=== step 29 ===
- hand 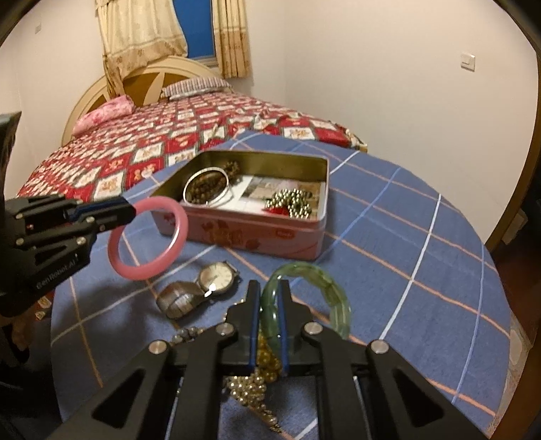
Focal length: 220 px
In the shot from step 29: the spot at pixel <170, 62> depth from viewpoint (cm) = 154
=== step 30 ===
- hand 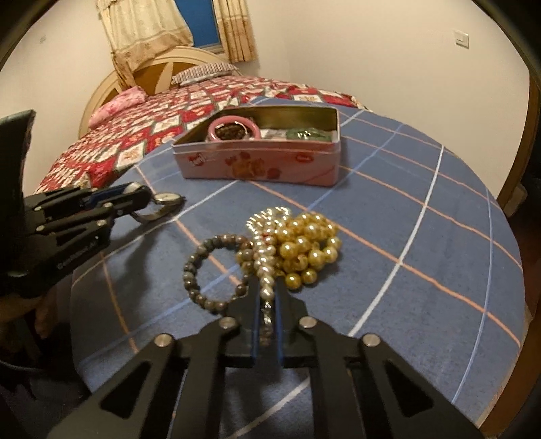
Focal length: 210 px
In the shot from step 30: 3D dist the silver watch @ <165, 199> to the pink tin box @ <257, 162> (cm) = 10
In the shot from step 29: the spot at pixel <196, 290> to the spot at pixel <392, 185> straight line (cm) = 32
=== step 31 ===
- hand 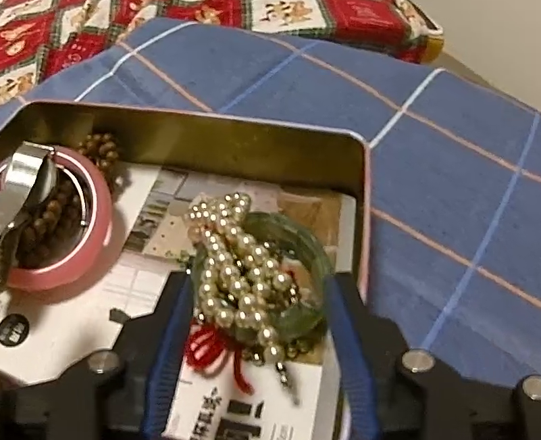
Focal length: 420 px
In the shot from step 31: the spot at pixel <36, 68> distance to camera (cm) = 32
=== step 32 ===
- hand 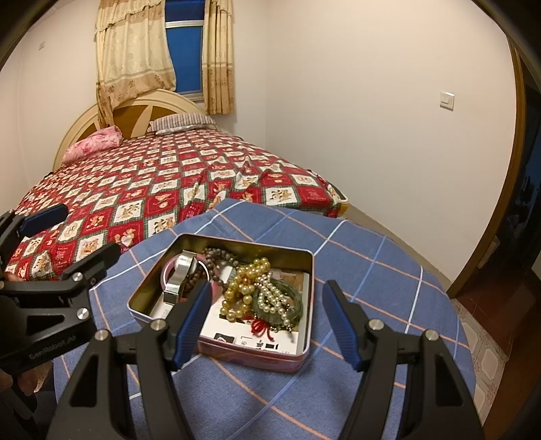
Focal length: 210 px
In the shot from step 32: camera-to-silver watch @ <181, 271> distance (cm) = 24
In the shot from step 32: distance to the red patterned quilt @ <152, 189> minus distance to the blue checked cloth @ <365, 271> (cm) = 21
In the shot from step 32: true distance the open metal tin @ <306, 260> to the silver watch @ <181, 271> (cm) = 16
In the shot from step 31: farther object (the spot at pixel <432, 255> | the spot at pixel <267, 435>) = spot at pixel <432, 255>
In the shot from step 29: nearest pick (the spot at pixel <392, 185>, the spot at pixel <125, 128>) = spot at pixel <392, 185>
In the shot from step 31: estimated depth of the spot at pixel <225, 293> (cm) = 15
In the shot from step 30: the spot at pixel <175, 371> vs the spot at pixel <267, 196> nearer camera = spot at pixel <175, 371>
